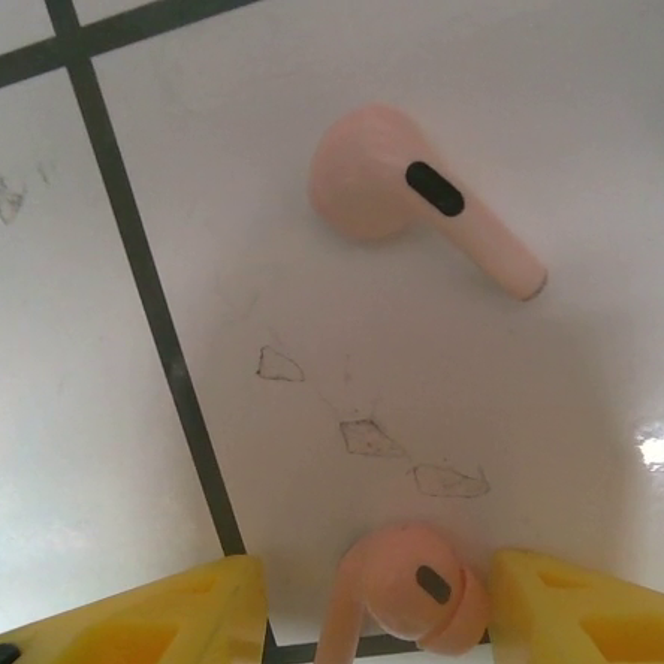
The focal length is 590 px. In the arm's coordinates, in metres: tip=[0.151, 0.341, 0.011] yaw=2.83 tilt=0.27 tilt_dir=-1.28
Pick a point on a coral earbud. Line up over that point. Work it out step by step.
Coral earbud: pixel (403, 575)
Going straight down, the gripper lands at: (377, 583)
Gap right in the picture ≈ 0.005 m
Gap up in the picture ≈ 0.006 m
Picture right, in the arm's axes = (cos(yaw), sin(yaw)) = (cos(2.83), sin(2.83)) = (-0.952, 0.307)
Picture up, in the arm's axes = (-sin(yaw), cos(yaw)) = (-0.307, -0.952)
Move = gap right · picture right + gap up · picture up = 0.005 · (-0.952, 0.307) + 0.006 · (-0.307, -0.952) = (-0.007, -0.004) m
Goal = tip + move = (0.151, 0.341) + (-0.007, -0.004) = (0.144, 0.337) m
Length of the move = √((-0.007)² + (-0.004)²) = 0.008 m
Lined up to begin with (within 0.02 m)? 0.008 < 0.02, so yes
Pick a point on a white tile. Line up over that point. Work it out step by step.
White tile: pixel (645, 412)
Going straight down, the gripper lands at: (377, 583)
Gap right in the picture ≈ 0.038 m
Gap up in the picture ≈ 0.029 m
Picture right, in the arm's axes = (cos(yaw), sin(yaw)) = (cos(2.83), sin(2.83)) = (-0.952, 0.307)
Picture up, in the arm's axes = (-sin(yaw), cos(yaw)) = (-0.307, -0.952)
Move = gap right · picture right + gap up · picture up = 0.038 · (-0.952, 0.307) + 0.029 · (-0.307, -0.952) = (-0.045, -0.016) m
Goal = tip + move = (0.151, 0.341) + (-0.045, -0.016) = (0.106, 0.325) m
Length of the move = √((-0.045)² + (-0.016)²) = 0.048 m
Lined up to begin with (within 0.02 m)? 0.048 ≥ 0.02, so no
